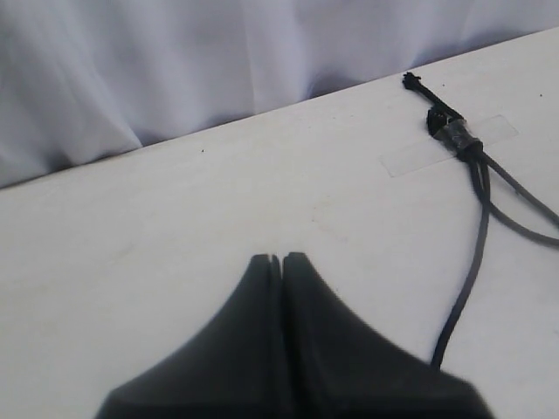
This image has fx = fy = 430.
Checking: how far is pixel (80, 50) from my camera right now?
Options: 71.8cm | 36.1cm
36.1cm
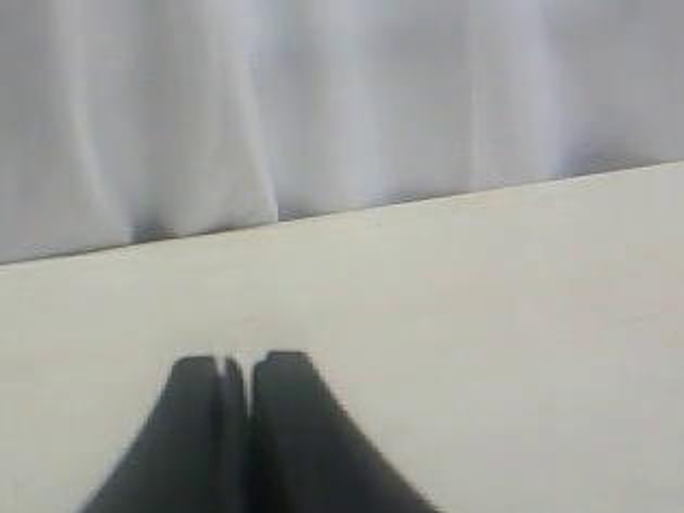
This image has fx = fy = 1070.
Checking: how far is pixel (213, 174) from my camera right now?
Options: 131.8cm | 34.3cm | 67.2cm | 17.5cm
67.2cm
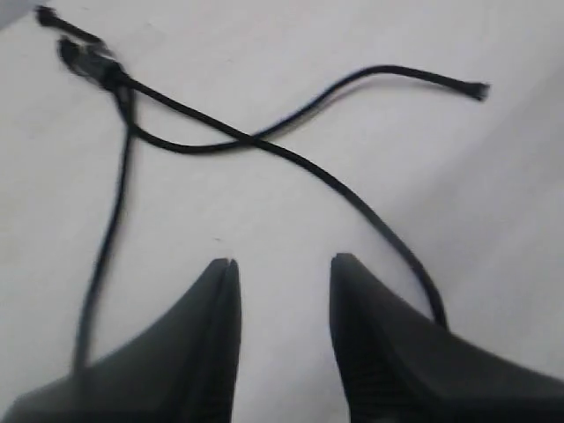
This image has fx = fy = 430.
Checking: how far is pixel (465, 117) from my camera right now?
Options: 31.5cm | 20.5cm
31.5cm
